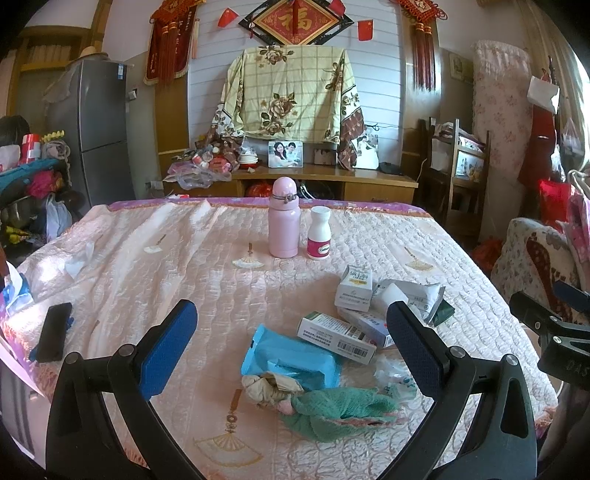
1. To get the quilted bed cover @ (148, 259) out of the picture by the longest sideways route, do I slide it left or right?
right
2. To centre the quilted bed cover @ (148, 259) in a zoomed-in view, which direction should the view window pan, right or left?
left
